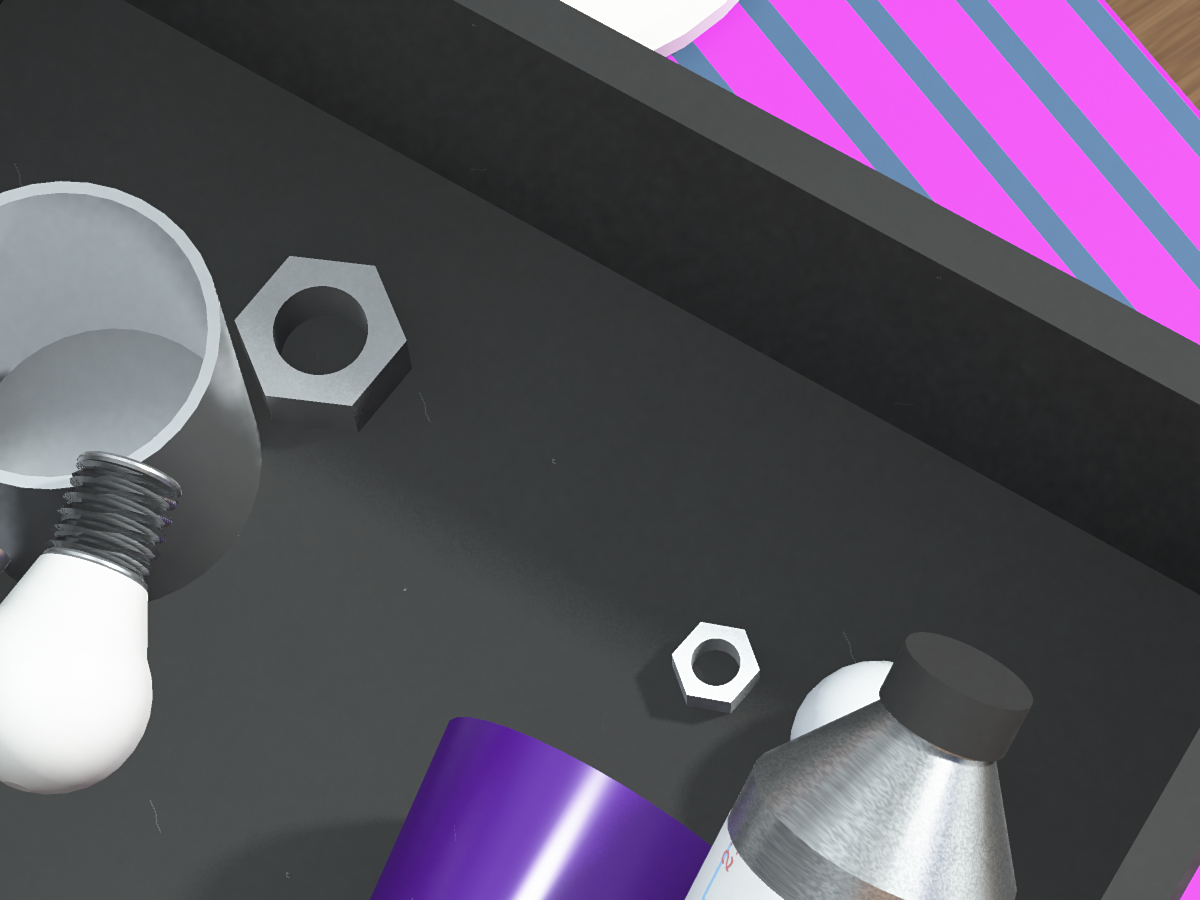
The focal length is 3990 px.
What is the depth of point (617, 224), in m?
1.008
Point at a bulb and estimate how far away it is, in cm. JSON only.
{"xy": [83, 631], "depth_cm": 88.5}
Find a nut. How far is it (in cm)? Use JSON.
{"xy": [303, 302], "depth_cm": 102.6}
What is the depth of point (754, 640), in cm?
100.6
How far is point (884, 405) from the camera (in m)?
1.015
